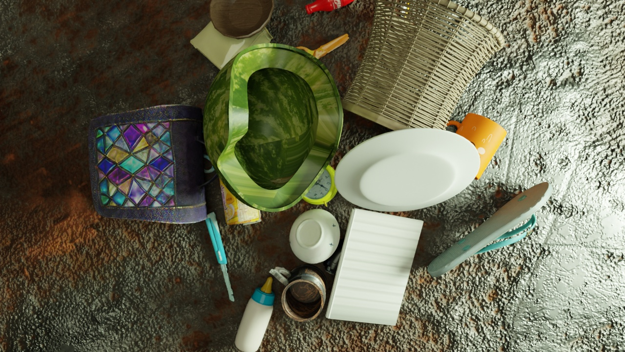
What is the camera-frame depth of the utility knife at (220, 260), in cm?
87.8
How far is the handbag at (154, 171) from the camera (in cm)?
81.5
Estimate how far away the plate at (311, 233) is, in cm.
83.6
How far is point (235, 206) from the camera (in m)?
0.81
